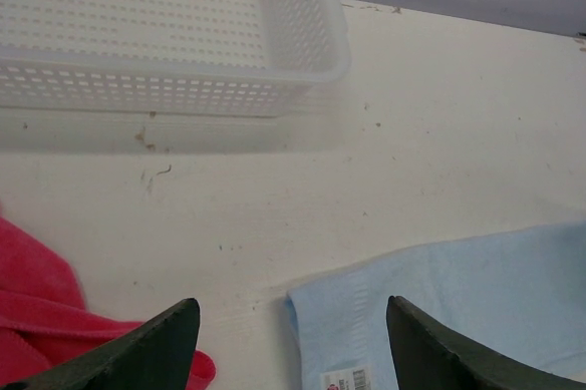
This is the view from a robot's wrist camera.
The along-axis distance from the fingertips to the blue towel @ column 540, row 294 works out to 17.8 cm.
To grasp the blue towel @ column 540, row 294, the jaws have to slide right.
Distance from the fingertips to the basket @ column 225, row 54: 37.7 cm.
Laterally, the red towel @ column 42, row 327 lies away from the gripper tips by 17.5 cm left.
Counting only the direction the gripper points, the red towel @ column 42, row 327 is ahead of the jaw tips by 4.9 cm.
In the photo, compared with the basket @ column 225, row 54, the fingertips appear lower.
